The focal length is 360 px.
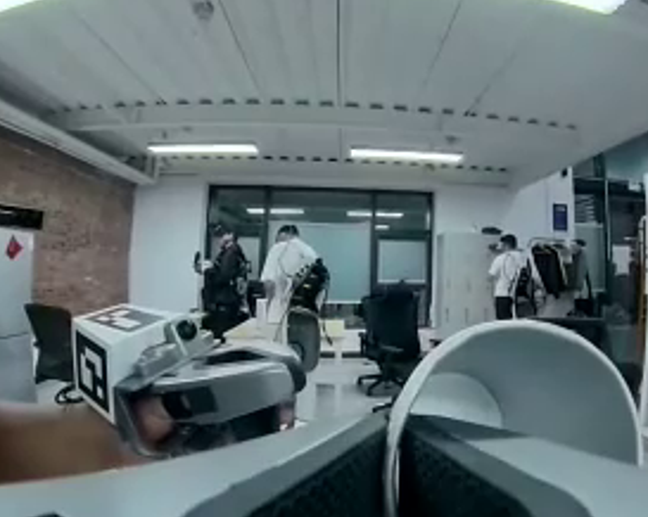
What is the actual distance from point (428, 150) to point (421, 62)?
1.29 m

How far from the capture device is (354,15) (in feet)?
7.08

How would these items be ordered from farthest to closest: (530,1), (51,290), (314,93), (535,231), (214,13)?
(535,231) > (51,290) > (314,93) > (214,13) > (530,1)

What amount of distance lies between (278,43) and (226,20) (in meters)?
0.45

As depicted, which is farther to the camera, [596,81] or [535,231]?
[535,231]

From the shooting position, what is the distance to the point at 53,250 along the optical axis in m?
4.11

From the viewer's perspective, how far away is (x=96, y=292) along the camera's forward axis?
5.04 metres

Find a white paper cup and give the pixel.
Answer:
[528, 383]

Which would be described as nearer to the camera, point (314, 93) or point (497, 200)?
point (314, 93)

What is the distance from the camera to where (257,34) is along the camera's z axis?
8.067 feet

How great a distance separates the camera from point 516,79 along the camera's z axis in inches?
104.98

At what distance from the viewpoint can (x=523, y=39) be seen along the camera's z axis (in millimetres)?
2115

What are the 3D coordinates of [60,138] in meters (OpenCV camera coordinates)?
(-3.007, -1.294, 3.606)

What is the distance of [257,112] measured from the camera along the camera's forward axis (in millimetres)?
3705

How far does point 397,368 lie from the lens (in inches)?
120.73

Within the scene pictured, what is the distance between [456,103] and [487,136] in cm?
89.1

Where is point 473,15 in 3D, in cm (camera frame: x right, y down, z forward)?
(95.1, -163.6, 197.9)

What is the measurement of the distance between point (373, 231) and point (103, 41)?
4.11 metres
